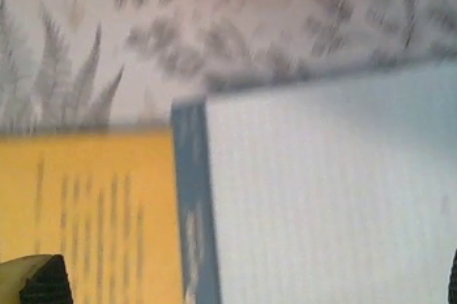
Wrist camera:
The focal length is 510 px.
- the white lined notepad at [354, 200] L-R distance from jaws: right: 4 centimeters
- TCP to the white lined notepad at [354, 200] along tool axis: 9 centimeters
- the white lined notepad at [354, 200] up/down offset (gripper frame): down: 5 centimeters
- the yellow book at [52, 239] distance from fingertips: 19 centimeters
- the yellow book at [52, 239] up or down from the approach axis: down
